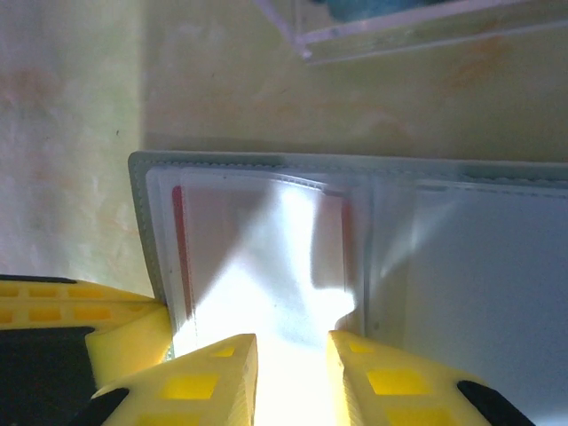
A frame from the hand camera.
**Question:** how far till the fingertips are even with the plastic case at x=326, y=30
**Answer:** 0.021 m

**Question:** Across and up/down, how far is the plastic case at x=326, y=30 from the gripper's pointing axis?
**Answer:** Right 0.007 m and up 0.077 m

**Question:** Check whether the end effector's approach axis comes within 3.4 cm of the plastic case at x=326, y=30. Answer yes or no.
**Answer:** No

